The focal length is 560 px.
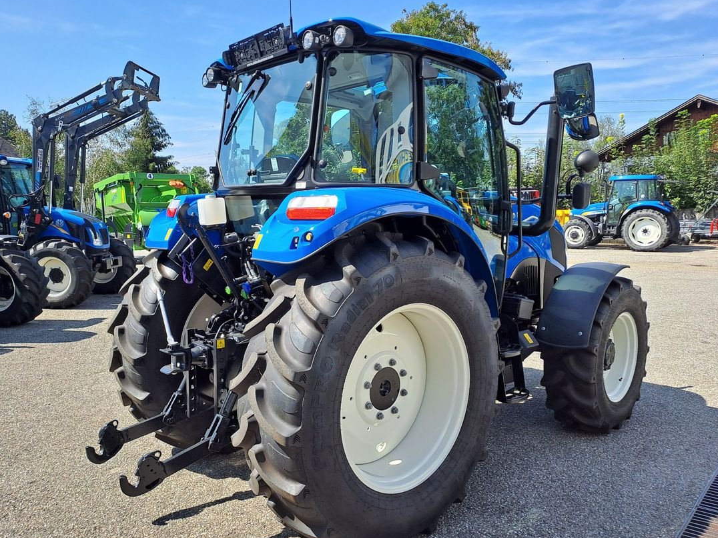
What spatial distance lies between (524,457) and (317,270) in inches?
75.1

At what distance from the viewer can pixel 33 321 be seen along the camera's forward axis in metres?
8.01

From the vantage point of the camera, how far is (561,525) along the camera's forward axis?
8.69ft

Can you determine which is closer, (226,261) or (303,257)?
(303,257)

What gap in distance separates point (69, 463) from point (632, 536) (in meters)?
3.06

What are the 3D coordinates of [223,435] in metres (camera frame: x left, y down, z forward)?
(0.60, 0.74, 2.48)

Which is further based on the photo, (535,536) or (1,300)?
(1,300)

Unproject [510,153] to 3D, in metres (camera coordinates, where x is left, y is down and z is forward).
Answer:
(-1.02, -0.78, 3.85)

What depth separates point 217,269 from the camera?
3142 millimetres

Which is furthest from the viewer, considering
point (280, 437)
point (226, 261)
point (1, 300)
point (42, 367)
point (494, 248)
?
point (1, 300)

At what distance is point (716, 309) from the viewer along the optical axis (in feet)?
27.7

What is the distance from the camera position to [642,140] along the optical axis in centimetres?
2780

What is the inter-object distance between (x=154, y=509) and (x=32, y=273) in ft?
20.1

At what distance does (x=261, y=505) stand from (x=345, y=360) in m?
1.11

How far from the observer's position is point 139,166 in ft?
122

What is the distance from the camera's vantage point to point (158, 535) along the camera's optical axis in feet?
8.31

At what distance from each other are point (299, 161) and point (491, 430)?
88.7 inches

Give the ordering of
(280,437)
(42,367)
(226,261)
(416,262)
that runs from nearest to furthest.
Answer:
(280,437) < (416,262) < (226,261) < (42,367)

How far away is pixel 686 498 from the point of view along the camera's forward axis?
115 inches

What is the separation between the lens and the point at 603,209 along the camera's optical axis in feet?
63.3

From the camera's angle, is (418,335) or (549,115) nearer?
(418,335)

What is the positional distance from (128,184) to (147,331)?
15.7m

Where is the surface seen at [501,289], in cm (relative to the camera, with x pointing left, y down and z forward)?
(-90, 13, 357)
